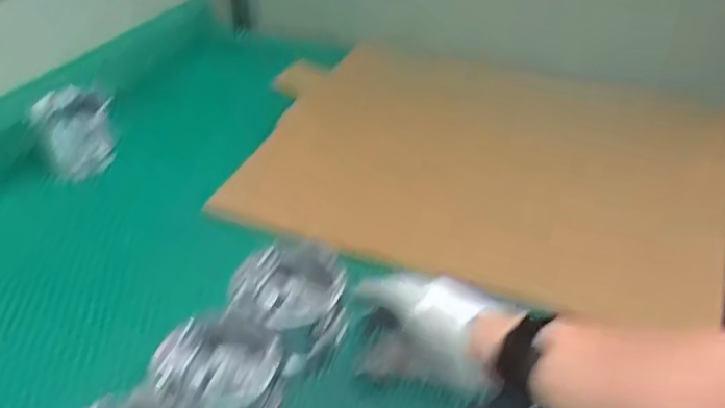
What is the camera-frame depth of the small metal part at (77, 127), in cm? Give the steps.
Edges: (71, 84), (72, 182)
Real size across the view ≈ 12.8 cm
Size in the image = sqrt((72 - 71)^2 + (182 - 84)^2) = 98 px
Focal length ≈ 740 px
Depth = focal length * real size / size in the image = 740 * 12.8 / 98 = 96.7 cm
